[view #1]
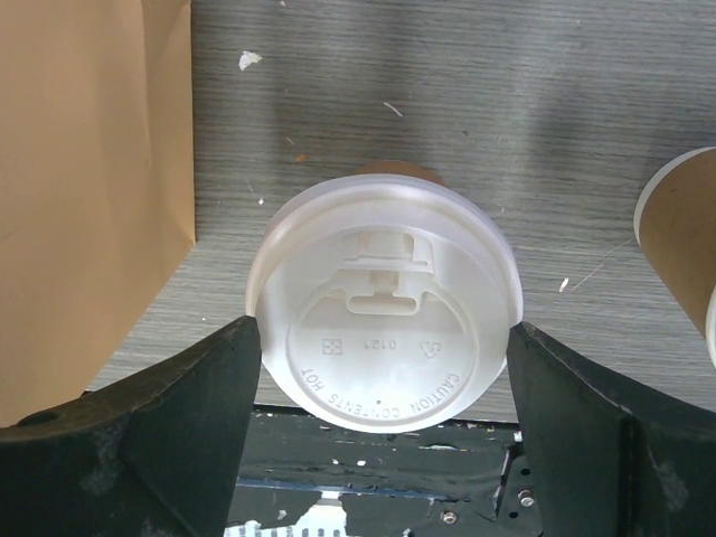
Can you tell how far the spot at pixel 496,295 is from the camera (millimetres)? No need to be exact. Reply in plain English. 135mm, roughly.
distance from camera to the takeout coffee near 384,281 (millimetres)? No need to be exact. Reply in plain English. Approximately 135mm.
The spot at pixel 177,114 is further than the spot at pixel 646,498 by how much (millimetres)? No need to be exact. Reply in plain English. The gap is 138mm.
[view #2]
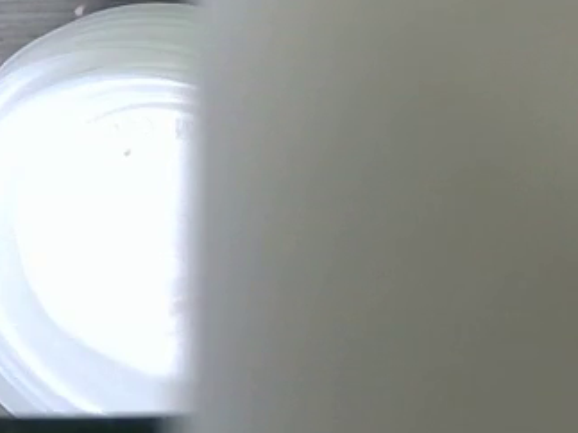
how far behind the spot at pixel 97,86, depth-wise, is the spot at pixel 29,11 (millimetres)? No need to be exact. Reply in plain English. My estimate is 36mm.
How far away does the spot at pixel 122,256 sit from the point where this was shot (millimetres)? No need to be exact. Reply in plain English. I'd estimate 172mm.
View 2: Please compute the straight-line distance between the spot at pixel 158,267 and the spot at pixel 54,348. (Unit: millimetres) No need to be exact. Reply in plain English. ~28mm
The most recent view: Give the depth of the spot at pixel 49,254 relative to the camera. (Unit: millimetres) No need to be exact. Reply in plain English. 170mm, roughly.
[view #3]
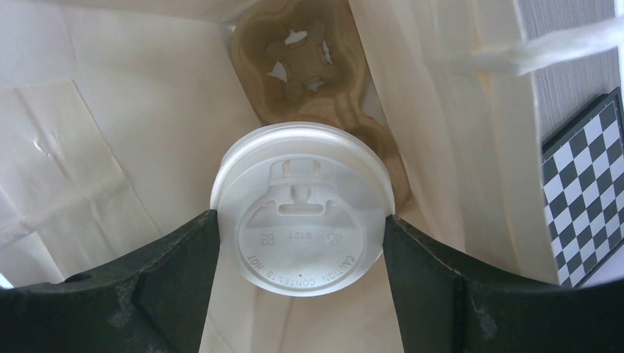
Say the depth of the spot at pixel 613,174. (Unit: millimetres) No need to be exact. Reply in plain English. It's roughly 540mm from the lens.
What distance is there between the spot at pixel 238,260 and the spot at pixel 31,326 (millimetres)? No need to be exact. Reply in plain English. Straight line: 99mm.
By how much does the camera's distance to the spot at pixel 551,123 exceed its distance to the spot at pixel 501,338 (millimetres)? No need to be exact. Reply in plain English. The spot at pixel 551,123 is 427mm farther back.
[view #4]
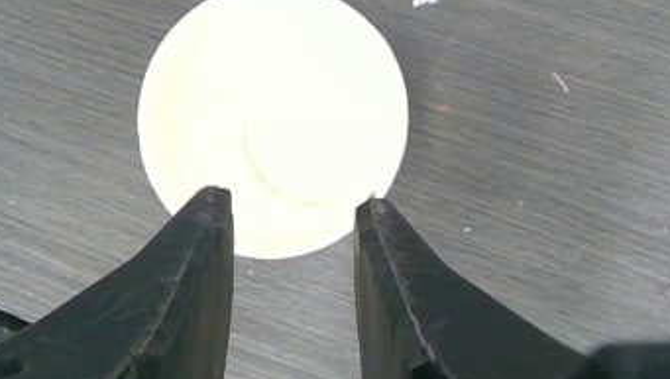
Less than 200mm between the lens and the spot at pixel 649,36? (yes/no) No.
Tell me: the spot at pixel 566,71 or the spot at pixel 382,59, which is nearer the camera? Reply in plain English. Closer: the spot at pixel 382,59
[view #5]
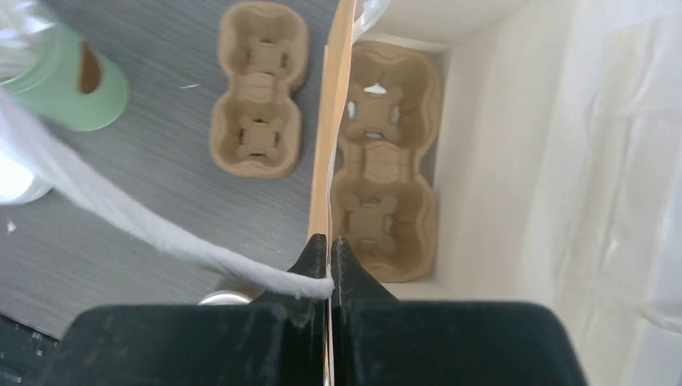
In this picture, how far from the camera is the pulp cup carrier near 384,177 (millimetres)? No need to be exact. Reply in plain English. 332mm.
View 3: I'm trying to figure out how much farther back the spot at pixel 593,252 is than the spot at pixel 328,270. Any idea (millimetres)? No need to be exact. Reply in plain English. It's 429mm farther away.
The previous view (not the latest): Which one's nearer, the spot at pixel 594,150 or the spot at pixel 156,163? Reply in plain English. The spot at pixel 156,163 sits closer.
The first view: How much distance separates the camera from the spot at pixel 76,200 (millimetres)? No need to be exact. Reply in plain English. Around 138mm.
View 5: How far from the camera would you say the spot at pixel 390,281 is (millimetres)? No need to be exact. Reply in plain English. Around 327mm.
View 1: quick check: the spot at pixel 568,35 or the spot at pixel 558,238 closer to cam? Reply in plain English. That's the spot at pixel 568,35.
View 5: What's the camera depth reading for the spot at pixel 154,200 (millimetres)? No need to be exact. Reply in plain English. It's roughly 469mm from the lens.
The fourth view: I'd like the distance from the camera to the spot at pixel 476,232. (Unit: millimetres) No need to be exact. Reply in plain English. About 351mm.
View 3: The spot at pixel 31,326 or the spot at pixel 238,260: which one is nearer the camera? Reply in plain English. That's the spot at pixel 31,326.
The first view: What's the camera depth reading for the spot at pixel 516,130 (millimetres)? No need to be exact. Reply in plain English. The camera is 213mm from the spot at pixel 516,130.
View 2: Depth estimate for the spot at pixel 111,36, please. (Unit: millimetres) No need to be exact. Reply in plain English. The depth is 162mm.
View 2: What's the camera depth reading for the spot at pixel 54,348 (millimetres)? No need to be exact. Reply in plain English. Its depth is about 176mm.
